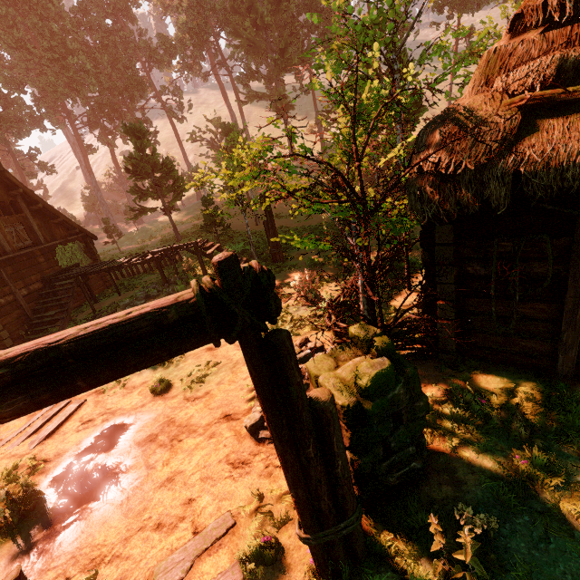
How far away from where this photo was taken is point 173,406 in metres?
6.49

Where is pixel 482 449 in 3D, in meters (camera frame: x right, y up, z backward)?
(2.71, -2.25, -4.09)

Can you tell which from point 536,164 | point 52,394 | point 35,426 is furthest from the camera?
point 35,426

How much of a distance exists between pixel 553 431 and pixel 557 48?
5.22m

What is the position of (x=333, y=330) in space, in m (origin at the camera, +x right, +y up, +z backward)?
(0.94, -0.88, -6.34)

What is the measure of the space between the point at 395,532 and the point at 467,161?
15.9ft

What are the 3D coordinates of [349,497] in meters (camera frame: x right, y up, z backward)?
(0.59, -2.05, -2.86)

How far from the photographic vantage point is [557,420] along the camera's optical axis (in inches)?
165

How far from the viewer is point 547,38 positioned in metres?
3.90

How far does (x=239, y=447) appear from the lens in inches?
201

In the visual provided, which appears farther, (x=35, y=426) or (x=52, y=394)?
(x=35, y=426)

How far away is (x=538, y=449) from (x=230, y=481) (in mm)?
4368

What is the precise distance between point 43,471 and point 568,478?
8.38 m

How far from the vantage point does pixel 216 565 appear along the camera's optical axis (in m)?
3.57

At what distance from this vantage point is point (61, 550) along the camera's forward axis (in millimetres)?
4164

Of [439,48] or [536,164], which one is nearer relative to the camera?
[536,164]

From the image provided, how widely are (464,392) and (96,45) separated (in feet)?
164

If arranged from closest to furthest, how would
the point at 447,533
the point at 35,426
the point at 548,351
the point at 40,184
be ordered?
the point at 447,533 → the point at 548,351 → the point at 35,426 → the point at 40,184

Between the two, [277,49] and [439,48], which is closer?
[439,48]

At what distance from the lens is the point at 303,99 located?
2798 inches

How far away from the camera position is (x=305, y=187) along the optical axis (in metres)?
6.55

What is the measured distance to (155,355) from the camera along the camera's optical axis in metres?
1.93

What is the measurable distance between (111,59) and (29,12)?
23.7ft
